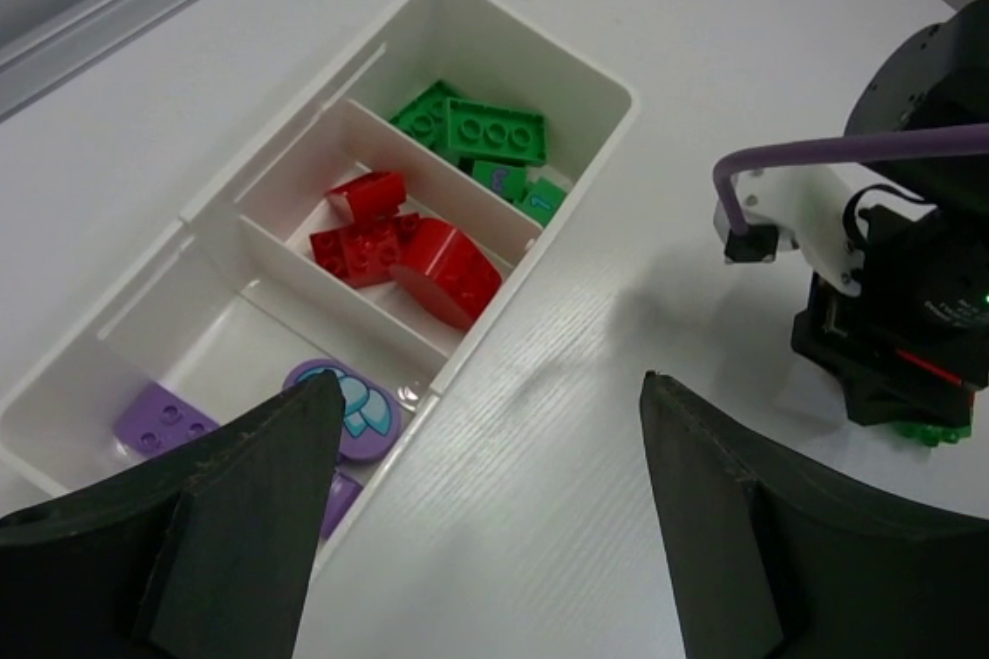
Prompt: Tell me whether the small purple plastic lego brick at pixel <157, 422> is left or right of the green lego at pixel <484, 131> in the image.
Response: left

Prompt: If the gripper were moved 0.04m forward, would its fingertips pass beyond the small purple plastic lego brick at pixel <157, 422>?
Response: No.

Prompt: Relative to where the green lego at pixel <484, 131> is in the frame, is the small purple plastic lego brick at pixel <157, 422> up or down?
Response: down

